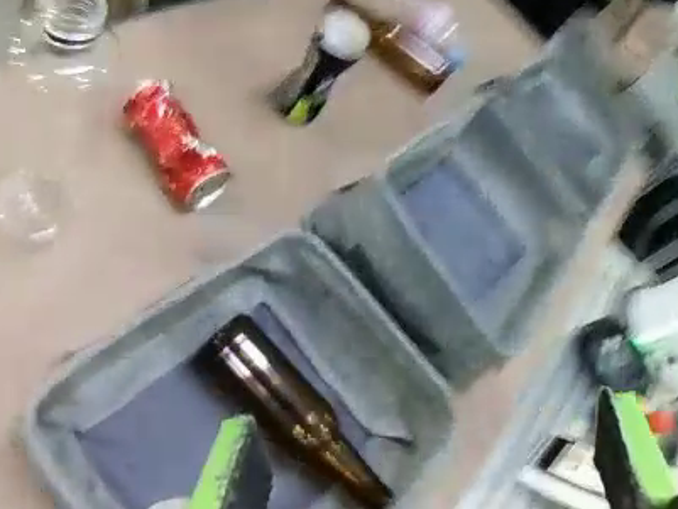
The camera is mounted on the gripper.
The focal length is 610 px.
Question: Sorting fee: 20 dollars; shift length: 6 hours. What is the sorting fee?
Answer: The sorting fee is 20 dollars.

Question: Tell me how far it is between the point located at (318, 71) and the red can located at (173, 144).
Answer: A straight line from the point located at (318, 71) to the red can located at (173, 144) would be 0.173m long.

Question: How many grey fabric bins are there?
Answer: There are three grey fabric bins.

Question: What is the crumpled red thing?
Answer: A crushed drink can.

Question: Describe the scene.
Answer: A row of grey fabric bins sits along a beige tabletop, with a brown glass bottle lying in the nearest one. A crushed can, clear items and other containers are scattered on the table. Green-tipped gripper fingers show at the bottom of the slightly blurry view.

